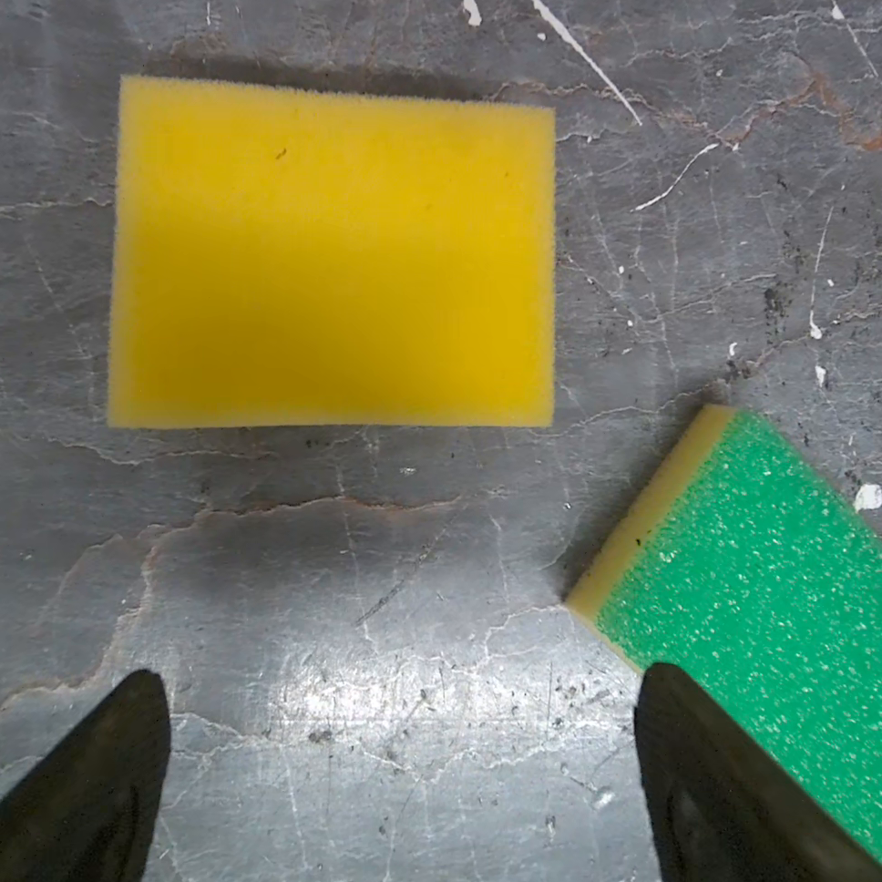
**Question:** If the gripper's shell got scuffed by the bright green rectangular sponge @ 743,581, which side, left or right in the camera's view, would the scuff most likely be on?
**Answer:** right

**Question:** If I push the bright green rectangular sponge @ 743,581 from its left side, will it move toward the centre or away from the centre of the photo?
**Answer:** away from the centre

**Question:** If pixel rows were numbered from the bottom of the photo upward, which of the bright green rectangular sponge @ 743,581 or the yellow foam sponge @ 336,228 would sit on a higher-numbered row?
**Answer:** the yellow foam sponge

